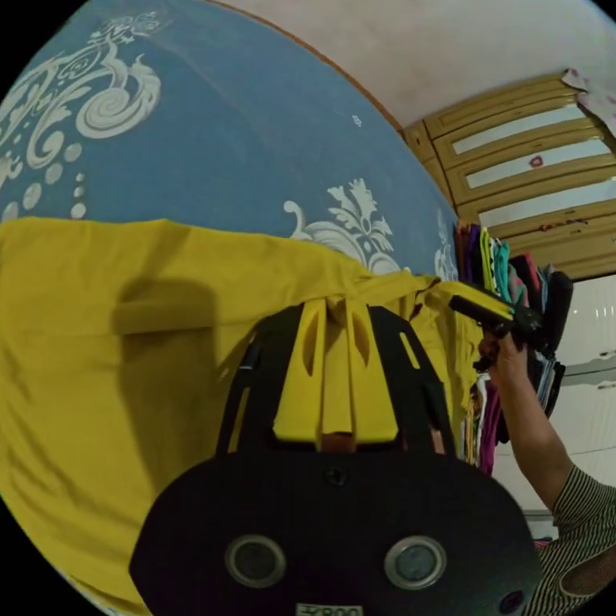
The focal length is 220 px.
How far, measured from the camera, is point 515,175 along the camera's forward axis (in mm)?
1253

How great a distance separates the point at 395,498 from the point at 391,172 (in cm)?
56.9

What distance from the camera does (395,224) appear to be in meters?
0.413

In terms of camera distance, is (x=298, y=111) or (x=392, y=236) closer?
(x=298, y=111)

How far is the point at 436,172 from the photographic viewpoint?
1.913 meters

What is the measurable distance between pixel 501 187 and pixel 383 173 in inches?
82.17

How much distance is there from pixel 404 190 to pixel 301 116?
0.324 m

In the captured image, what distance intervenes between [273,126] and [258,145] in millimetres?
51

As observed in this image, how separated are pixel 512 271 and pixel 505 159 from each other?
57.95 inches

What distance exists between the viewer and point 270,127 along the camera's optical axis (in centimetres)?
23.3

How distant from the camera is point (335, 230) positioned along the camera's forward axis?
290 millimetres

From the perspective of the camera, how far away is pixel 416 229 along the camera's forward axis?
0.489 metres

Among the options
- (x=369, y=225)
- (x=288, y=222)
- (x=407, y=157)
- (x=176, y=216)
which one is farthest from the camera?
(x=407, y=157)

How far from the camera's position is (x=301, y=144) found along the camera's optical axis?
0.264 meters

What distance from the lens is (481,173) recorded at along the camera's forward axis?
152.4 cm

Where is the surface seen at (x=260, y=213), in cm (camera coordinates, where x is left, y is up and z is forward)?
(5.1, 9.7, 21.8)

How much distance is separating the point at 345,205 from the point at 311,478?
33.2 centimetres

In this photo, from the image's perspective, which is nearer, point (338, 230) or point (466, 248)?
point (338, 230)

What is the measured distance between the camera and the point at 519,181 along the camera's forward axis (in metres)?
1.238

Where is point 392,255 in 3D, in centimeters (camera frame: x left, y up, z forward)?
(-15.5, 9.7, 38.5)

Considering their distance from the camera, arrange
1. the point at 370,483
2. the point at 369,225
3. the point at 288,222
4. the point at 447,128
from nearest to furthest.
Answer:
the point at 370,483
the point at 288,222
the point at 369,225
the point at 447,128

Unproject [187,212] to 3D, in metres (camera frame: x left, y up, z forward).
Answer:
(0.107, 0.082, 0.171)

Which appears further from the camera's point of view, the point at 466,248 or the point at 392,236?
the point at 466,248
